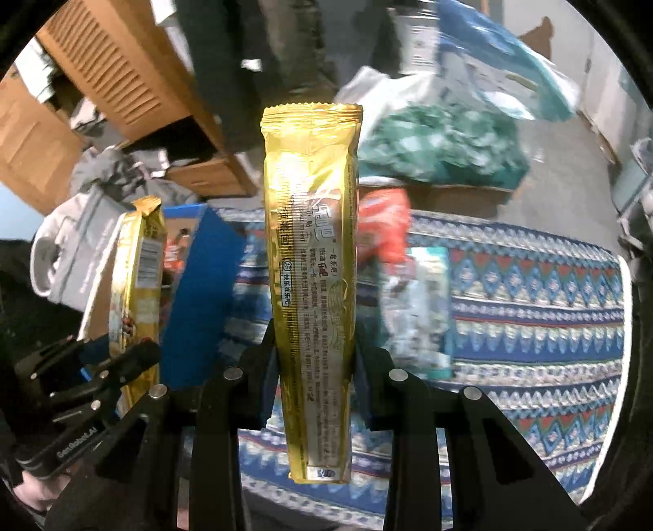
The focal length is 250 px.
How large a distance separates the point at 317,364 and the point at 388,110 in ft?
1.41

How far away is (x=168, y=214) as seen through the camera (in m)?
0.33

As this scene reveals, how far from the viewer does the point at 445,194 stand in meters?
0.41

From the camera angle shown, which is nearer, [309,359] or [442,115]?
[309,359]

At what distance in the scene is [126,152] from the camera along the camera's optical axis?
78.2 centimetres

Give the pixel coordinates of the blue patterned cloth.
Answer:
[531, 311]

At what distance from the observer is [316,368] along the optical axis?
3.61 inches

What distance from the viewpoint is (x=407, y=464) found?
1.66 inches

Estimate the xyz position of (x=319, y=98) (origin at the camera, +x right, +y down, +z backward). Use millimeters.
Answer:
(6, -301, -386)

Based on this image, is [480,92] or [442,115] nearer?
[480,92]

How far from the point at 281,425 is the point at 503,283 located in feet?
1.07

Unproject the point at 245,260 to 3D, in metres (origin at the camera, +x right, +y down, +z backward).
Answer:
(-0.110, -0.006, -0.378)

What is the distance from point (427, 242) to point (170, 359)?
0.34 meters

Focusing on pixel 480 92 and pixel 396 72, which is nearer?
pixel 480 92

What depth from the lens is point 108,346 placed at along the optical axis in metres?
0.14

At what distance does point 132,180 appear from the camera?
77.1 centimetres

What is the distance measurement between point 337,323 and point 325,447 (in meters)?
0.07

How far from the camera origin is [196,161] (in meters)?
0.91
